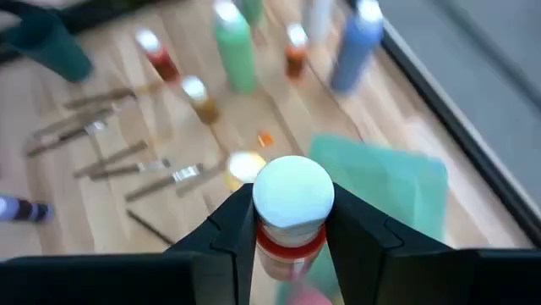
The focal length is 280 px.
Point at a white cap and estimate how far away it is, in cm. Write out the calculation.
Location: (293, 189)
Edge pixels: (269, 235), (312, 161)
Size in the image = √((312 − 269)² + (235 − 161)²) = 86 px
Physical size ≈ 2.9 cm
Depth = focal length × physical size / size in the image = 280 × 2.9 / 86 = 9.4 cm
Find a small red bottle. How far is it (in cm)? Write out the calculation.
Location: (156, 53)
Edge pixels: (141, 30), (174, 80)
Size in the image = √((174 − 141)² + (80 − 30)²) = 60 px
Physical size ≈ 9.8 cm
Depth = focal length × physical size / size in the image = 280 × 9.8 / 60 = 45.7 cm
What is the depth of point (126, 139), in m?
0.472
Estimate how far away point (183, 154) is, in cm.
45.9
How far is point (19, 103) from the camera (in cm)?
50.4
